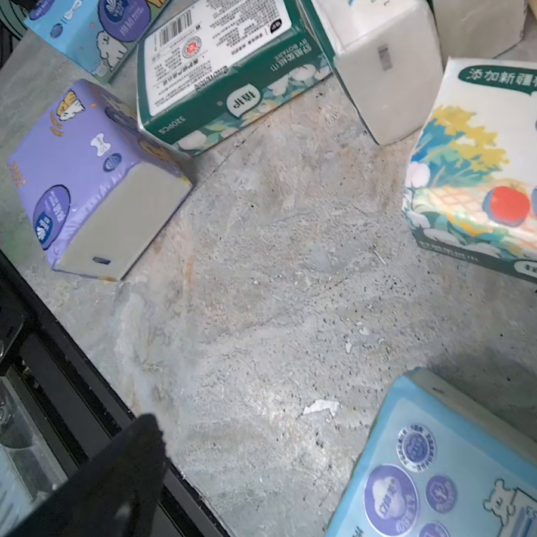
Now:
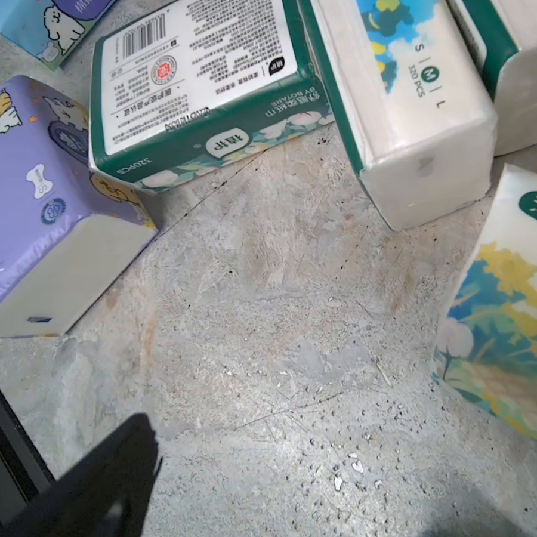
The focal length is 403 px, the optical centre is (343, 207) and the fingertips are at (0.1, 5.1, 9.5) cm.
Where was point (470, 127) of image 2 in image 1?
[409, 14]
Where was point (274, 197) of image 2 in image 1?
[283, 143]
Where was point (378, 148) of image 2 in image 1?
[345, 40]
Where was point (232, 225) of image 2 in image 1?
[251, 171]
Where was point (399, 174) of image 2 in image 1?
[365, 65]
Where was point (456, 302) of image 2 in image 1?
[417, 152]
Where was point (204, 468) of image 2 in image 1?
[239, 359]
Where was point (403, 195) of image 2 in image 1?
[375, 93]
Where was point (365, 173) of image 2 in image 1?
[339, 61]
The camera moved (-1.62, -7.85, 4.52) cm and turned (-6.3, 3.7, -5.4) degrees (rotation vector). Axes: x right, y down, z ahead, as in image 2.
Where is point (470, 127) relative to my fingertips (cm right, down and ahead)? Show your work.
Same point in image 1: (409, 14)
Lens distortion: small, but non-square pixels can throw off triangulation
Depth by eye ≈ 14.1 cm
Right of the camera ≈ 4.4 cm
Down from the camera ≈ -2.6 cm
Offset = (right, down, depth) - fingertips = (4.4, -2.6, 14.1) - (0.1, 5.1, 9.5) = (4.3, -7.7, 4.6) cm
Between the fingers? no
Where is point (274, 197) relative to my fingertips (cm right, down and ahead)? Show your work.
Same point in image 1: (283, 143)
Lens distortion: small
With the camera's turn undone = (283, 143) rotated by (6.3, -3.7, 5.4) degrees = (263, 89)
Shift in y = 89 - 197 = -108 px
Pixels from centre = 89 - 207 = -118 px
Depth = (focal length · move down - pixels from centre · move ahead) / shift = (403 · (-7.85) - (-118) · 4.52) / (-108) = (-3163.55 - (-533.36)) / (-108) = -2630.19 / (-108) = 24.4 cm
Right of the camera = (x - centre x) · depth / focal length = (274 - 343) · 24.4 / 403 = -4.2 cm
Down from the camera = (y - centre y) · depth / focal length = (197 - 207) · 24.4 / 403 = -0.6 cm
Offset = (right, down, depth) - fingertips = (-4.2, -0.6, 24.4) - (0.1, 5.1, 9.5) = (-4.3, -5.7, 14.9) cm
Between the fingers? no
